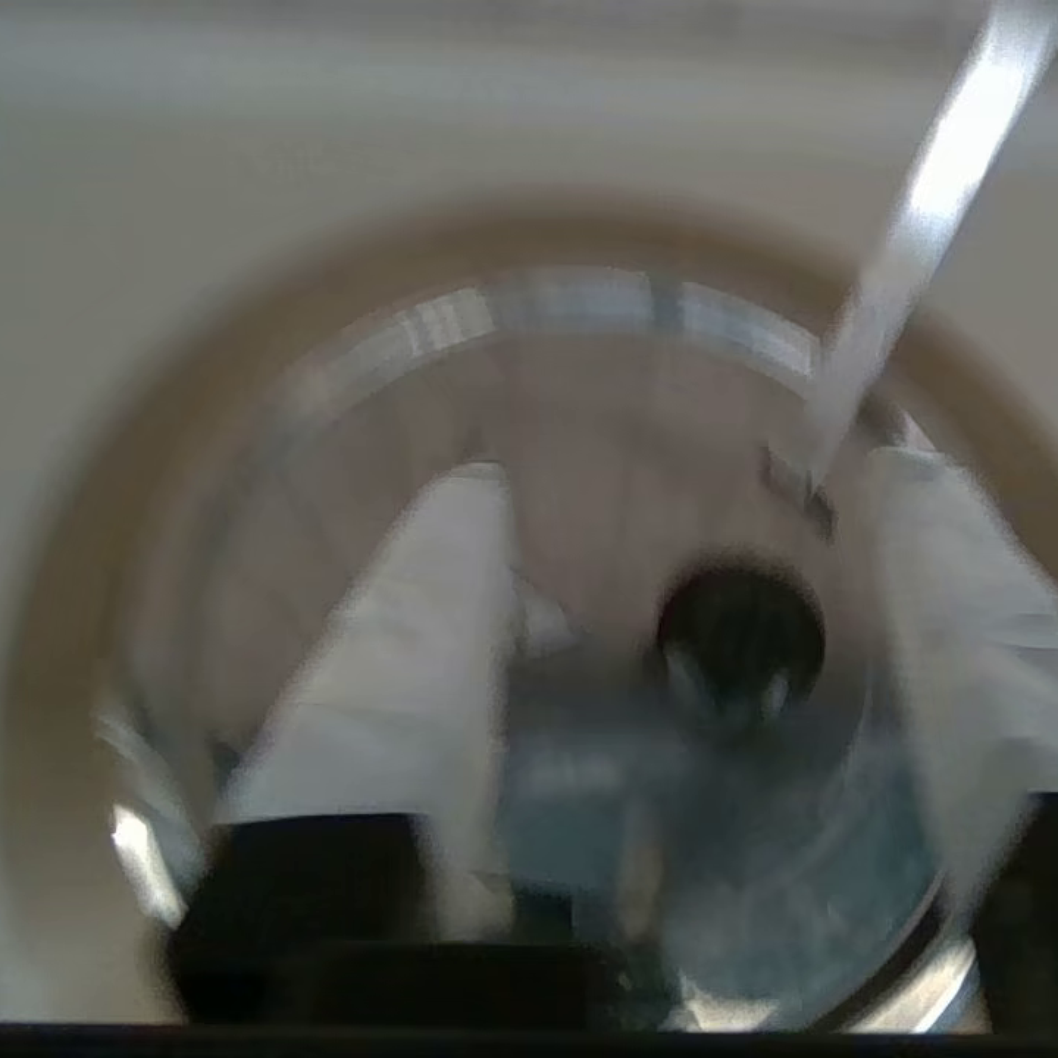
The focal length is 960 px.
**Question:** depth from camera for the black knob
A) 245 mm
B) 133 mm
**Answer:** A)

**Question:** Can I get the width of the black knob?
A) 44 mm
B) 65 mm
**Answer:** A)

